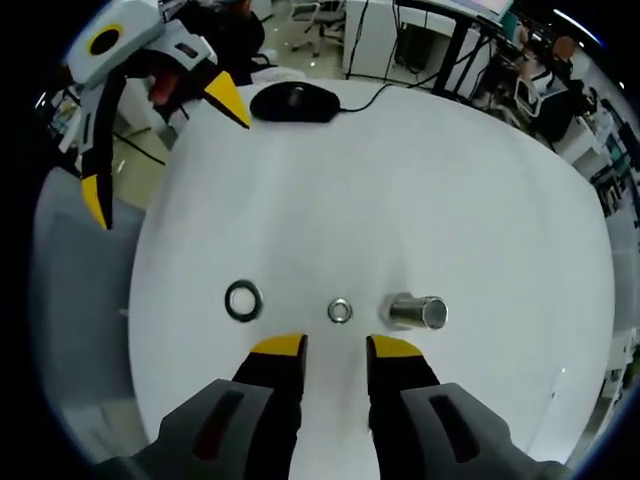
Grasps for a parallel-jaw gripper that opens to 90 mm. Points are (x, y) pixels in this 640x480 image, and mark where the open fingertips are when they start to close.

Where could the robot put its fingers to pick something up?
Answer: [[409, 343], [415, 282]]

